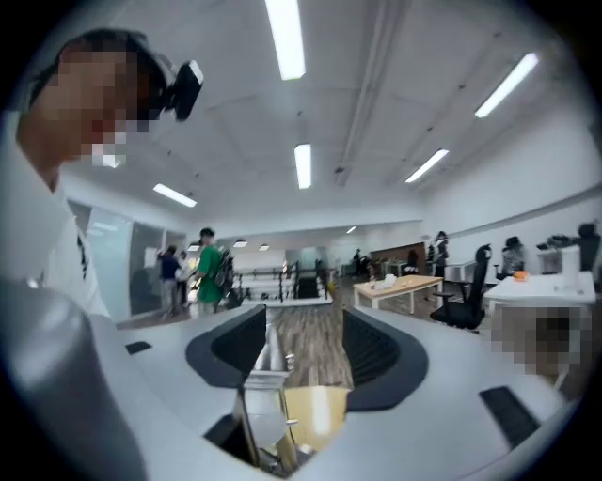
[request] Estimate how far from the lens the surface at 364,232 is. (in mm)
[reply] 5811 mm
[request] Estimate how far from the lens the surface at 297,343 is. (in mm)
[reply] 1893 mm
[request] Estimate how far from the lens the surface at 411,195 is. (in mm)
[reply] 4033 mm
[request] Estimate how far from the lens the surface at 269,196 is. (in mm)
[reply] 4451 mm
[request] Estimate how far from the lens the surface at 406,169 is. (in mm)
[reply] 3228 mm
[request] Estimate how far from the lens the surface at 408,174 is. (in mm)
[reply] 3400 mm
